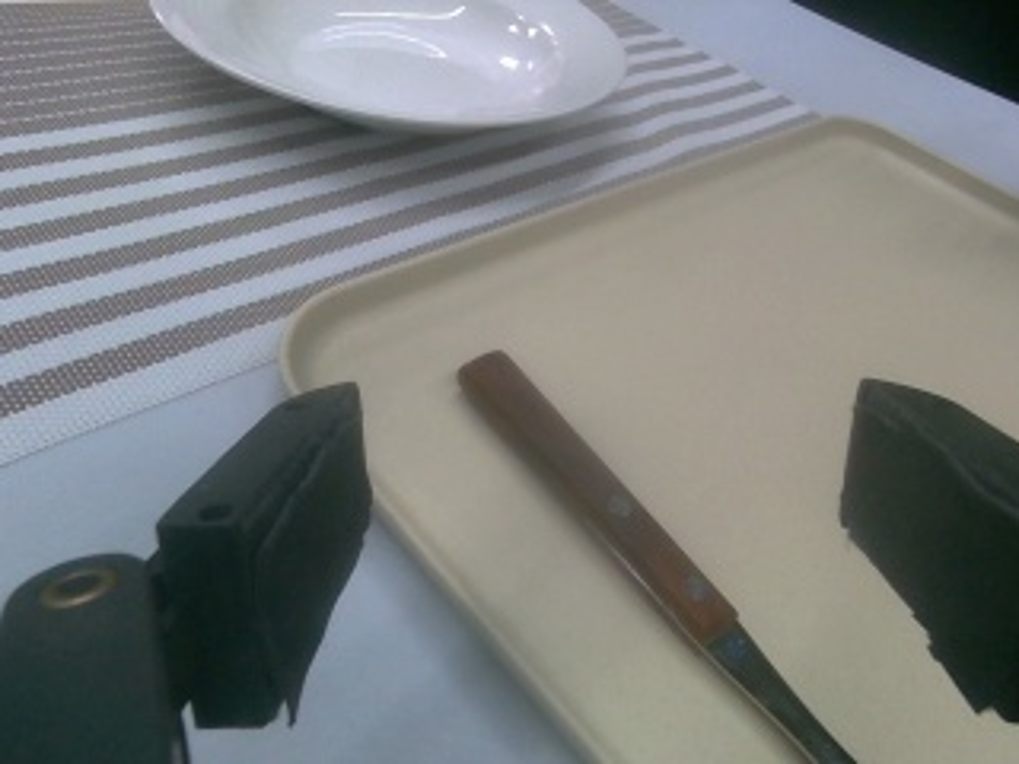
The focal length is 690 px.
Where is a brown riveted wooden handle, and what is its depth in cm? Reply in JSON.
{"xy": [495, 380], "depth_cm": 19.8}
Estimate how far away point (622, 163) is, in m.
0.332
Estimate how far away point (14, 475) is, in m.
0.164
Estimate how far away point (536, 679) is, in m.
0.144
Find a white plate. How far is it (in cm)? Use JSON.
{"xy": [409, 65], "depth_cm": 34.9}
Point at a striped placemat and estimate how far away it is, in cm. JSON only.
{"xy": [119, 205], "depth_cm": 23.8}
